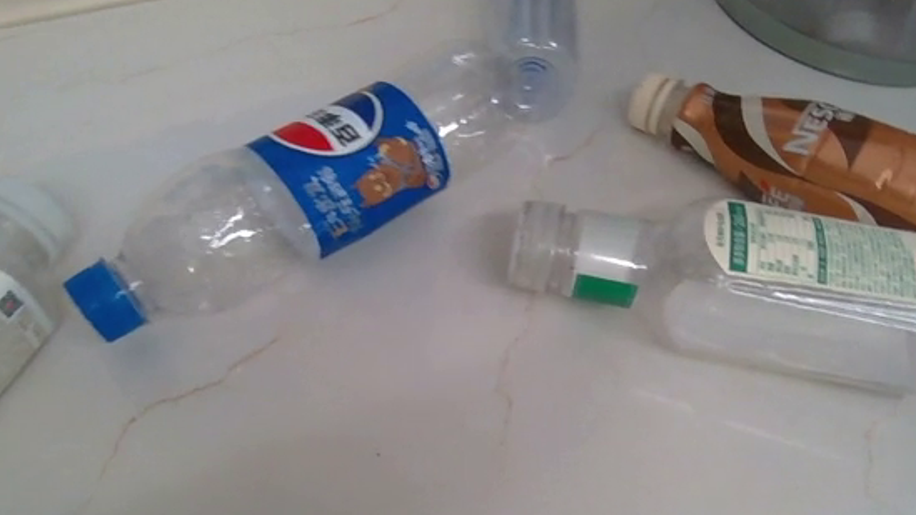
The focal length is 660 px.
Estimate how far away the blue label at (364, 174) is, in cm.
30.2
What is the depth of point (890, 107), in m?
0.43
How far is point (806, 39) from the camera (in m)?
0.43
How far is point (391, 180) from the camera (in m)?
0.30
